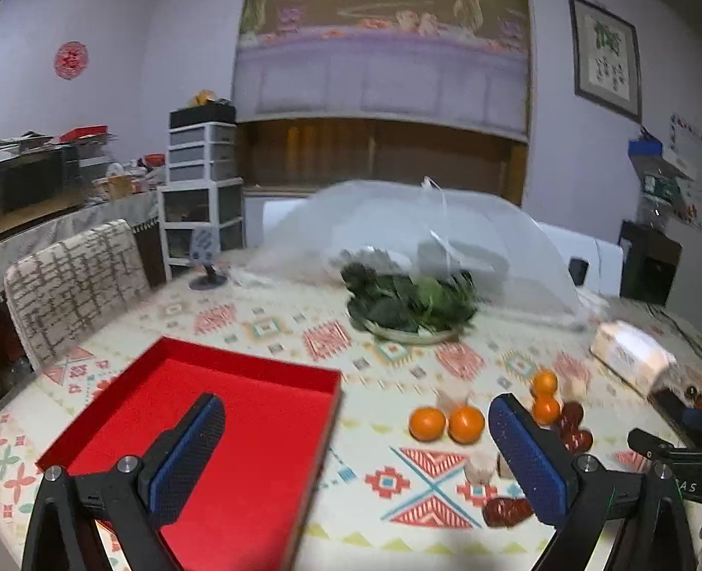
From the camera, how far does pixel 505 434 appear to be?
87 millimetres

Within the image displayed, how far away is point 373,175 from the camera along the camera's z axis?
5.144 ft

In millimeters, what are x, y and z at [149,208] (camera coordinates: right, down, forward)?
(-1058, -422, 1365)

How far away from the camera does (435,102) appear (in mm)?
1254

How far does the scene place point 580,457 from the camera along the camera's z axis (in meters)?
0.058

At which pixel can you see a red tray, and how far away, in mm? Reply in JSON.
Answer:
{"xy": [238, 366], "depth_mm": 324}

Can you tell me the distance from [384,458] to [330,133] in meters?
1.634

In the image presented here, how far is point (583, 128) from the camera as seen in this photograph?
3.662 ft

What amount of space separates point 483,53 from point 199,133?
143.4 cm

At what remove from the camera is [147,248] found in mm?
1402

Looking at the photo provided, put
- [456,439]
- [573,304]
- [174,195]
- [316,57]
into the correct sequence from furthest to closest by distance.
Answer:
[174,195] → [316,57] → [573,304] → [456,439]

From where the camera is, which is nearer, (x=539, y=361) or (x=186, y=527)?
(x=186, y=527)

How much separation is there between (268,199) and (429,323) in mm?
1407

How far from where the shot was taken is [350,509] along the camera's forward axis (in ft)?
0.639

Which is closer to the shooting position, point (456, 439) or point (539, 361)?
point (456, 439)

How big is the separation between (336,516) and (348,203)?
0.554 metres

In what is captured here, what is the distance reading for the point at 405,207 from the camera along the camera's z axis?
2.052 ft

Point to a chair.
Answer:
[76, 285]

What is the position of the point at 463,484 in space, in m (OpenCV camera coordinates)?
(0.096, 0.168, 0.214)
